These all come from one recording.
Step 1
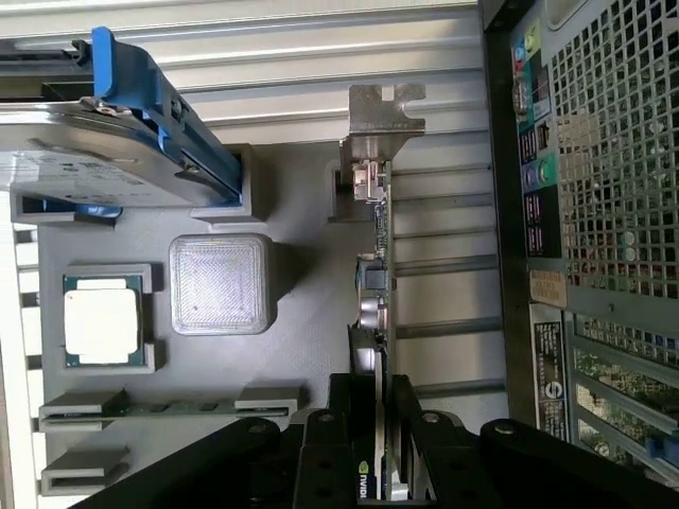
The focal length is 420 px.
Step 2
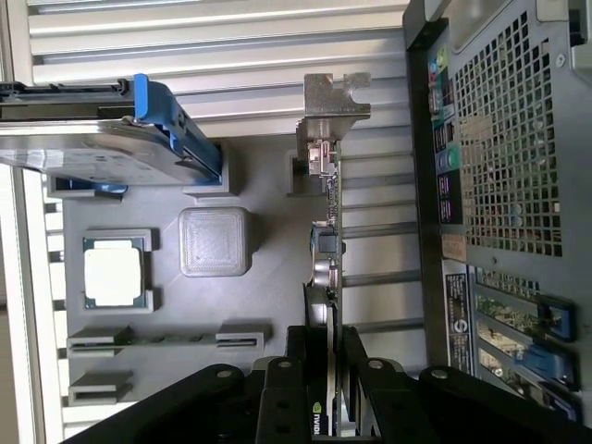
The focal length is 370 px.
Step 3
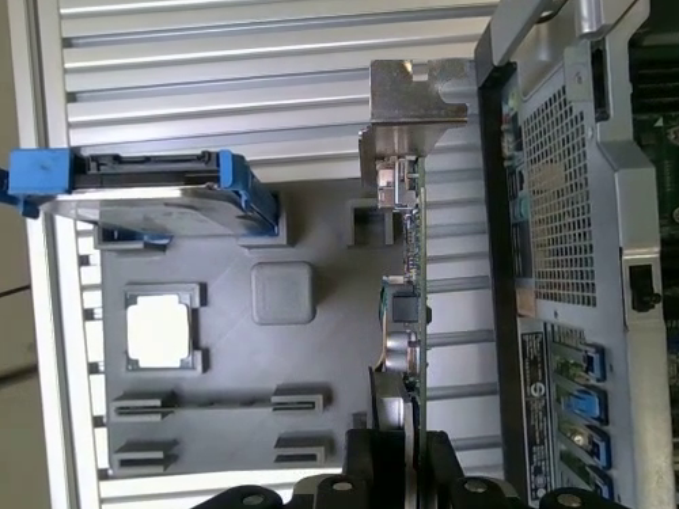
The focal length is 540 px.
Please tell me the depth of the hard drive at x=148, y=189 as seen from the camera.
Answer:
24.3 cm
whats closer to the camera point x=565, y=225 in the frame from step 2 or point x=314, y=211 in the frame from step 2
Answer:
Point x=565, y=225 in the frame from step 2
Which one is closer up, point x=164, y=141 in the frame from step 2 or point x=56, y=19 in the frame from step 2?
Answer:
Point x=164, y=141 in the frame from step 2
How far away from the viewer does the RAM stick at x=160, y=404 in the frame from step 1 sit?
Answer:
25.4 cm
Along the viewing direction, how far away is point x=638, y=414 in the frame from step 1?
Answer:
21.3 cm
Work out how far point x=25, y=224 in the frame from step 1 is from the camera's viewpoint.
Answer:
25.9 cm
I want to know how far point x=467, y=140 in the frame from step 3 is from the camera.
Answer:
39.1 cm
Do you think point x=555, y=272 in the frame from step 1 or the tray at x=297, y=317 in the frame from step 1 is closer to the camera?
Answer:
Point x=555, y=272 in the frame from step 1
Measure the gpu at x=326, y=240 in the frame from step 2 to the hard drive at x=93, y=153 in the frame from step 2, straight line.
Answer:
11.9 cm
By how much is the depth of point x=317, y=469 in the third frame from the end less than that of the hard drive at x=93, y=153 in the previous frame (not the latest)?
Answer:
8.7 cm
